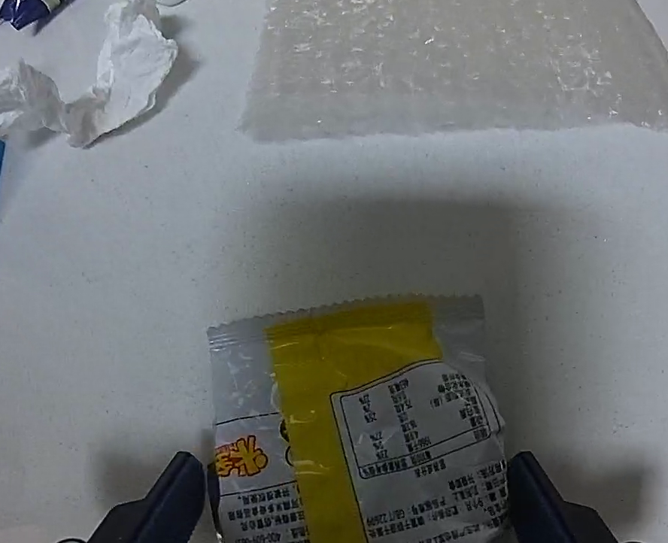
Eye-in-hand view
Question: Of the spot at (156,189) and the spot at (215,339), which sits deeper in the scene? Reply in plain English.
Answer: Depth comparison of the spot at (156,189) and the spot at (215,339): the farther is the spot at (156,189).

Question: Of the spot at (611,40) and the spot at (619,489), which sits deeper in the scene? Reply in plain English.
Answer: Depth comparison of the spot at (611,40) and the spot at (619,489): the farther is the spot at (611,40).

Question: Work out how far the spot at (611,40) is from the spot at (262,279). I need it in centimeters. Reply in plain English.
Answer: The estimated distance from the spot at (262,279) to the spot at (611,40) is 18.7 cm.

Question: Let me know the depth of the spot at (262,279). I need it in centimeters. Reply in plain English.
Answer: The depth of the spot at (262,279) is 14.0 cm.

Question: the camera and the spot at (631,435) more than 7 cm apart? (Y/N)
Answer: Y

